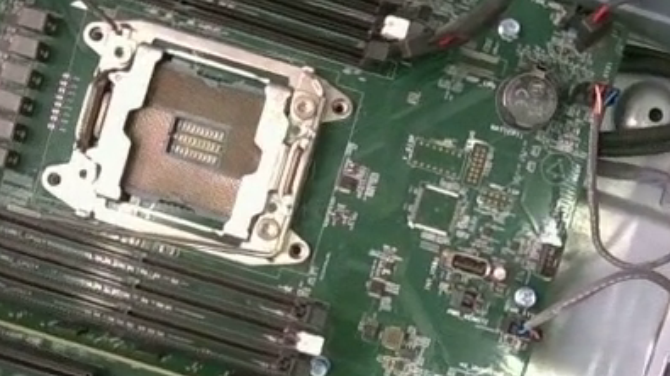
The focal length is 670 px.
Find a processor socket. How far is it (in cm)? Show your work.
Position in the image: (195, 129)
Edge pixels: (82, 109), (304, 174)
Apparent size = sqrt((304 - 82)^2 + (174 - 109)^2) = 231 px
Physical size: about 8.4 cm
Distance from the camera = focal length * physical size / apparent size = 670 * 8.4 / 231 = 24.4 cm
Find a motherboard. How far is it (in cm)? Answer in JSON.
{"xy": [146, 222], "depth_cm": 25.0}
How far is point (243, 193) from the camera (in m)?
0.24
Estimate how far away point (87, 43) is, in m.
0.25
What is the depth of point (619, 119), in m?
0.27
